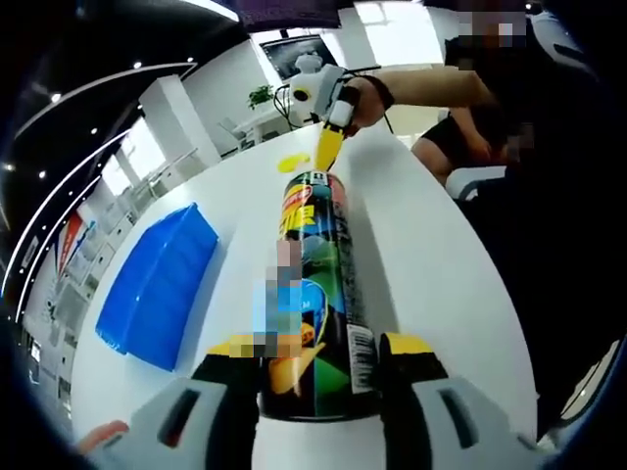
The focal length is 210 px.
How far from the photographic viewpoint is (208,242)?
0.275 m

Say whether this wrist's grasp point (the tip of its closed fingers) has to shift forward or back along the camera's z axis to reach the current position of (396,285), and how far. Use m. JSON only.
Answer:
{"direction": "forward", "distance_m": 0.036}

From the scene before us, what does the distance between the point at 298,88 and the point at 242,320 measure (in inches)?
11.84

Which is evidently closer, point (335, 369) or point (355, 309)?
point (335, 369)

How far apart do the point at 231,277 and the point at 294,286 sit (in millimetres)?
158

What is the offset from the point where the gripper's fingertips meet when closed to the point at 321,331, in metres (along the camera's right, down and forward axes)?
(0.003, -0.008, -0.035)

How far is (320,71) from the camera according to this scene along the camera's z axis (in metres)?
0.219

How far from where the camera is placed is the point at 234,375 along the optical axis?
0.063 metres

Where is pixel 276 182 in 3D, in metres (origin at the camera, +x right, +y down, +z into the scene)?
(-0.084, -0.107, 0.377)

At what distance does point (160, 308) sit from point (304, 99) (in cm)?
33.1

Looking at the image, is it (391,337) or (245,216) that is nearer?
(391,337)

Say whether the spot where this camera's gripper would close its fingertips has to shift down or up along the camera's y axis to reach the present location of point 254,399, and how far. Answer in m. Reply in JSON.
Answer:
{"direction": "down", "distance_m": 0.021}

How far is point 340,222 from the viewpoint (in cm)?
15.5

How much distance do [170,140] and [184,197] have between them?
161.49 inches

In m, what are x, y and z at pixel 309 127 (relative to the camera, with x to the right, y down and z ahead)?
(-0.041, -0.376, 0.625)

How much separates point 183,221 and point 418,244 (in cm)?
27.9

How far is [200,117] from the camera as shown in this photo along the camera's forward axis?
3.694 metres

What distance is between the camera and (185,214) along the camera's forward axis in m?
0.234

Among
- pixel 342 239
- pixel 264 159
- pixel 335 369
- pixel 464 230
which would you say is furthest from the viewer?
pixel 264 159

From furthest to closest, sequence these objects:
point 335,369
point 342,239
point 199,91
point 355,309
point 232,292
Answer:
point 199,91
point 232,292
point 342,239
point 355,309
point 335,369

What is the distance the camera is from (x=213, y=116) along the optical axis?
3745 mm

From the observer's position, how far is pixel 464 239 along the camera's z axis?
0.537 feet

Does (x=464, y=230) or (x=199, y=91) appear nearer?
(x=464, y=230)

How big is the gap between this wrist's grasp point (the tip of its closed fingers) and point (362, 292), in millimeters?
57

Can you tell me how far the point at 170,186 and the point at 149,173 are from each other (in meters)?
2.763

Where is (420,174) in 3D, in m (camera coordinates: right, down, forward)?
(0.138, -0.089, 0.253)

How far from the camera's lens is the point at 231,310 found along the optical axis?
0.197 meters
